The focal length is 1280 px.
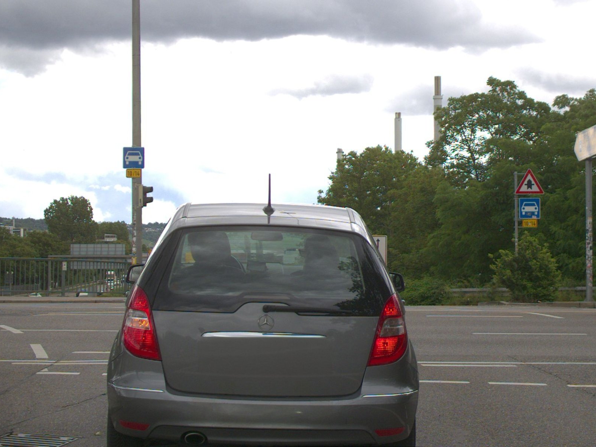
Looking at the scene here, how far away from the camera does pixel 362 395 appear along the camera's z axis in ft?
21.5

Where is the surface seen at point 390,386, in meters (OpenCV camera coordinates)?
(0.48, 0.84, 6.60)

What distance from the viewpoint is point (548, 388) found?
11.6 m

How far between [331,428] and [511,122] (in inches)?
2300

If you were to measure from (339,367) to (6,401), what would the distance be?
4.29m

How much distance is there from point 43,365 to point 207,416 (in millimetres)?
6334

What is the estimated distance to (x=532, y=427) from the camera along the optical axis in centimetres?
938

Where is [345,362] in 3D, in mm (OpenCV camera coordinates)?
(247, 715, 6621)

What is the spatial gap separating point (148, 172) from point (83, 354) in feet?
73.3

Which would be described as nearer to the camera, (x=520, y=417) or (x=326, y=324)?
(x=326, y=324)

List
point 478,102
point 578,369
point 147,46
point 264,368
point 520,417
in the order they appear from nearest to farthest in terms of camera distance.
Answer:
point 264,368
point 520,417
point 578,369
point 147,46
point 478,102

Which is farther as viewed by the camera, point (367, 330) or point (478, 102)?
point (478, 102)

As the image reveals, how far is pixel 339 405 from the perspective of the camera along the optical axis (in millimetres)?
6553

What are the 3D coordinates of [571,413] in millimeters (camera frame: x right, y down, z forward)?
(2180, 1505, 10139)

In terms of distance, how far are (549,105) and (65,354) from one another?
180 ft

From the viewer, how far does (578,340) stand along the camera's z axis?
16.1 meters

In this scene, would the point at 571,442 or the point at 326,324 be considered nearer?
the point at 326,324

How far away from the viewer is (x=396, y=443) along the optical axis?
21.4 ft

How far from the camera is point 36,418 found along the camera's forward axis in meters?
9.26

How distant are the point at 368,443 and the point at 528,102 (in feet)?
206

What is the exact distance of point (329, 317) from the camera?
6624mm

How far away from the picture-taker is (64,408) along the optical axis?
31.8 ft

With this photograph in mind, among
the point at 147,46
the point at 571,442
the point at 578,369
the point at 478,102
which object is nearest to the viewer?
the point at 571,442
